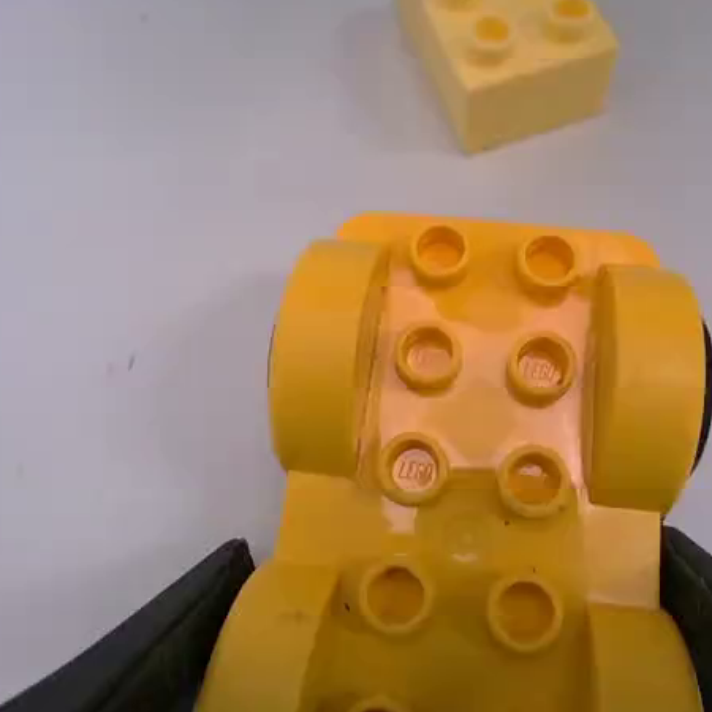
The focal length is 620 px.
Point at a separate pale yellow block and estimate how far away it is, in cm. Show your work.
Pixel: (508, 57)
Edge pixels: (424, 67), (597, 9)
Apparent span = √((597 − 424)² + (67 − 9)²) = 182 px
Actual span ≈ 3.7 cm
Distance from the camera = focal length × actual span / apparent span = 620 × 3.7 / 182 = 12.6 cm
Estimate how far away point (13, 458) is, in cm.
10.9
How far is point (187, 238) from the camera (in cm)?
12.5
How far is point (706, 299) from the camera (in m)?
0.118
